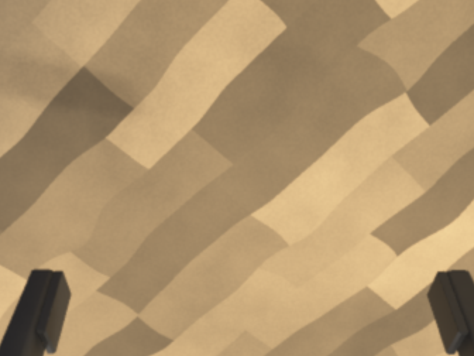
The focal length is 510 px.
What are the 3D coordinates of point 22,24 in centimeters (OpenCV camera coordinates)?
(-5.5, -3.9, 12.7)

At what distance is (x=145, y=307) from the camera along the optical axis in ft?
0.586

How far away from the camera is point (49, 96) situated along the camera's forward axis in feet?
0.451

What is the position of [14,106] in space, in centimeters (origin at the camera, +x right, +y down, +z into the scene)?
(-6.1, -2.0, 13.8)

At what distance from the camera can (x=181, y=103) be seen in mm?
143

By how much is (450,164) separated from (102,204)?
0.110 metres

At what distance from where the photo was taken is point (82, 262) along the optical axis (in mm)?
166

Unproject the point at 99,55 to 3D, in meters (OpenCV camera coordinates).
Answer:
(-0.037, -0.032, 0.133)

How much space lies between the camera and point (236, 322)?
18.7 cm

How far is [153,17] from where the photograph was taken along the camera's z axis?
0.427 feet

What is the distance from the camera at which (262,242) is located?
0.559 ft

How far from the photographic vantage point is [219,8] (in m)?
0.131

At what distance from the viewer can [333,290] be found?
0.185m
